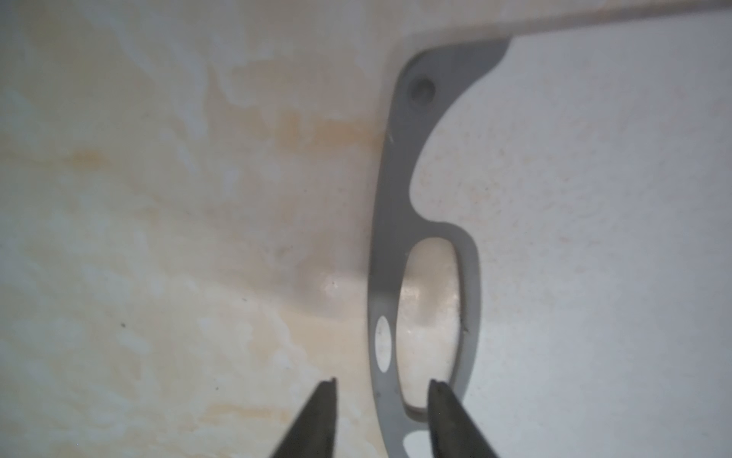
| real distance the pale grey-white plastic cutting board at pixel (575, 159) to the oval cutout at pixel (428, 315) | 2.7 inches |
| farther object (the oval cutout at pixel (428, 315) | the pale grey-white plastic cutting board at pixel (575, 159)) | the oval cutout |
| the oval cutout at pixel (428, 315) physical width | 1.0 inches |
